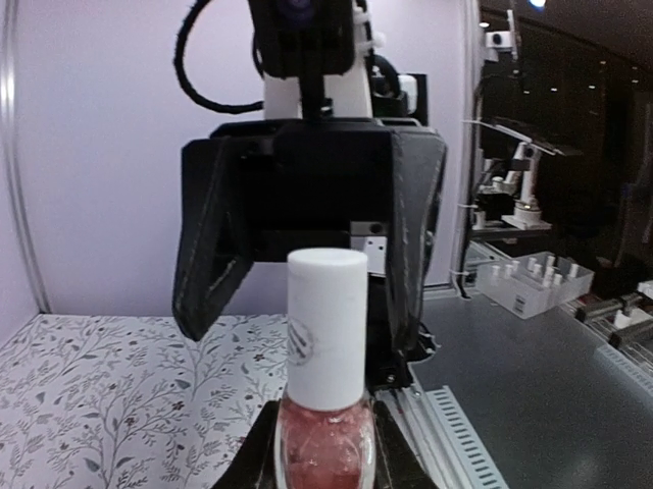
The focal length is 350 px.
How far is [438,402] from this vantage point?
1.418 feet

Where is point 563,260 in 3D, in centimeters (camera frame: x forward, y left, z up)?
(74.6, -61.8, -5.3)

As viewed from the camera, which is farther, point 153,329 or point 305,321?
point 153,329

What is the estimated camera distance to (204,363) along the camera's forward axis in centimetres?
52.9

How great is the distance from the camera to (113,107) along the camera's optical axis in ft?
1.888

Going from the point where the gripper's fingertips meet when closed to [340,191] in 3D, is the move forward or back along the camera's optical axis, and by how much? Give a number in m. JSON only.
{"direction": "forward", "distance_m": 0.064}

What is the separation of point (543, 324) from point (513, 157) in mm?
393

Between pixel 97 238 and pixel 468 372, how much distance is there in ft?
2.524

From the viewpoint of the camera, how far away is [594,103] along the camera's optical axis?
2869mm

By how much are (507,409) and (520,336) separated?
21.0cm

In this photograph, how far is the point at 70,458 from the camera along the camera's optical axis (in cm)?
29.9

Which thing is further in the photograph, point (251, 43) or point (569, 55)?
point (569, 55)

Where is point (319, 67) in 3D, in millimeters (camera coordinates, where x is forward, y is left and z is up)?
(128, 1, 69)

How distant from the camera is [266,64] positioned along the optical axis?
0.406 ft

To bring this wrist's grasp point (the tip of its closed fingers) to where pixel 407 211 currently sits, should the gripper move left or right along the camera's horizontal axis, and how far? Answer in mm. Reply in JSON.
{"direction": "right", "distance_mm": 27}

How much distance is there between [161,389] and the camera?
1.497 ft

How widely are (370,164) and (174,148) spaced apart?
583 millimetres

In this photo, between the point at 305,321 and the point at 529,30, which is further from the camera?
the point at 529,30

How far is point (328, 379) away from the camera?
62mm

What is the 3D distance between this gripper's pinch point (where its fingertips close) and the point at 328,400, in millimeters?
37

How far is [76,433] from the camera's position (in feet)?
1.124

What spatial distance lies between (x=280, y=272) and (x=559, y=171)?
346.9 centimetres

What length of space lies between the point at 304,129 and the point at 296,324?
0.100 meters

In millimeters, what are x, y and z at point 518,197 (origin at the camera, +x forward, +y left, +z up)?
(1206, -764, 166)

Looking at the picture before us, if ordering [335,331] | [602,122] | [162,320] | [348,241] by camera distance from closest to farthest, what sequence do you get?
1. [335,331]
2. [348,241]
3. [162,320]
4. [602,122]

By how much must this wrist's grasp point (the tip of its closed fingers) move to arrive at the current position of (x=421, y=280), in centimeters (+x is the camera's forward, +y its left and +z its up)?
(0.2, -2.8, 4.0)

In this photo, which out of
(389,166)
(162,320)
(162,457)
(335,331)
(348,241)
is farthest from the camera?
(162,320)
